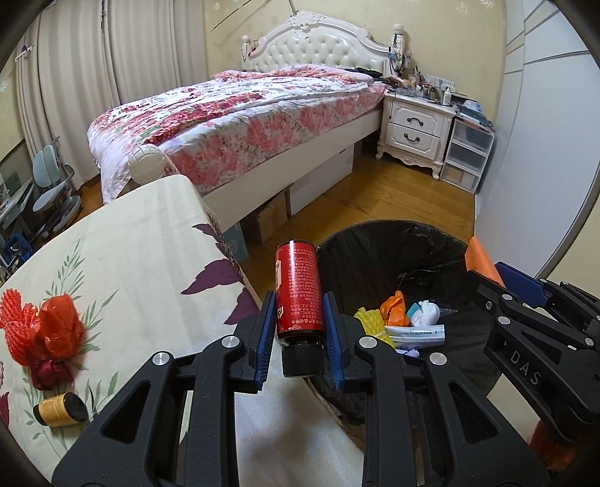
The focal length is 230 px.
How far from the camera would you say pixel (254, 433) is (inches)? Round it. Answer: Pixel (254, 433) sits about 4 in away.
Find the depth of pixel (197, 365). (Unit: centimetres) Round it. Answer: I'd say 7 cm.
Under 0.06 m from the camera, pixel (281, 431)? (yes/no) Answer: no
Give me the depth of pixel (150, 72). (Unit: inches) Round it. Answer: About 67 in from the camera.
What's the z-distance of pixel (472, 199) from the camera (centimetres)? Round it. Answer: 135 cm from the camera.
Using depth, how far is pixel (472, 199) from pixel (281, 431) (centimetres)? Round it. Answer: Straight line: 184 cm.
